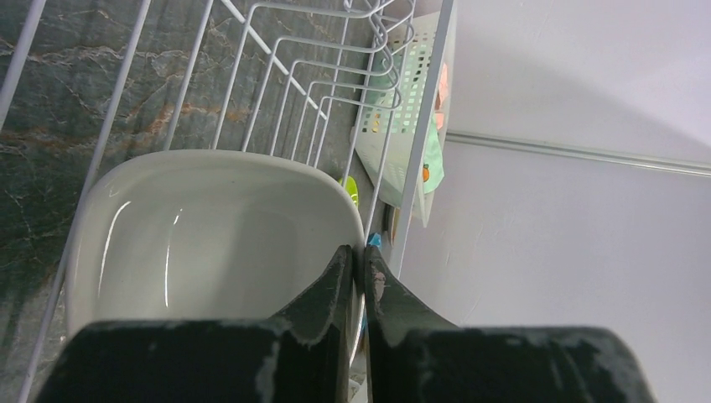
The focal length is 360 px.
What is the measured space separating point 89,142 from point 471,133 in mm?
1043

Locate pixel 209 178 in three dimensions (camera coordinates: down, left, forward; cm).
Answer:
(-1.1, 6.6, 15.8)

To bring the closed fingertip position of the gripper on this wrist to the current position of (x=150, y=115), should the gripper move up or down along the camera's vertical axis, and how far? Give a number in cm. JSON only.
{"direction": "up", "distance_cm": 6.2}

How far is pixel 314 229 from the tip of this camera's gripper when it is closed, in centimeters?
2.7

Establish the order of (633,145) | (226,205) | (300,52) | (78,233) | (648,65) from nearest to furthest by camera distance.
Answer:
(78,233) → (226,205) → (300,52) → (648,65) → (633,145)

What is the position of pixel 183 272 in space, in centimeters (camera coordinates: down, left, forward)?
(3.3, 8.4, 17.0)

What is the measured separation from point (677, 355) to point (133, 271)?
124.3 centimetres

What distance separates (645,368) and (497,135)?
72.5cm

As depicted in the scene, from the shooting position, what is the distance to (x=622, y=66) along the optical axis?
61.3 centimetres

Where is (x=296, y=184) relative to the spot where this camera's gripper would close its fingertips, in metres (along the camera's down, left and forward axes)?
(-0.027, 0.026, 0.009)

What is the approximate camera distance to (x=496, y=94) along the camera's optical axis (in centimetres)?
80.5

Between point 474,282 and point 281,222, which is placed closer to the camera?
point 281,222

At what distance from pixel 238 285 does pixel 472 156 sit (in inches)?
39.91

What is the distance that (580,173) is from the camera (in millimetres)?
1023

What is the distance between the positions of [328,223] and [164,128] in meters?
0.10

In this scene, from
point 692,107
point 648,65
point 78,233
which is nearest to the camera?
point 78,233

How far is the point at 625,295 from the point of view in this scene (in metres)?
0.96

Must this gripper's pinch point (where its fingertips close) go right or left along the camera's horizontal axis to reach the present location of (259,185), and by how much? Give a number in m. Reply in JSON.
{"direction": "left", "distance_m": 0.044}

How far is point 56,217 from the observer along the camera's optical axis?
144mm

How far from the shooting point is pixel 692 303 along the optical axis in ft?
3.05

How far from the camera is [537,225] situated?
40.60 inches

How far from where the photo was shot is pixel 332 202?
0.512 ft

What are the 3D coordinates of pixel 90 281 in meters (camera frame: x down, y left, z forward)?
(0.031, 0.105, 0.140)

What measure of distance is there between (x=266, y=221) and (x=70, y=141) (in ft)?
0.28

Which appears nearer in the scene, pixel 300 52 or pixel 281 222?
pixel 281 222

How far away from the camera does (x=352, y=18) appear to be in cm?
42.3

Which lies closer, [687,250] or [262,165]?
[262,165]
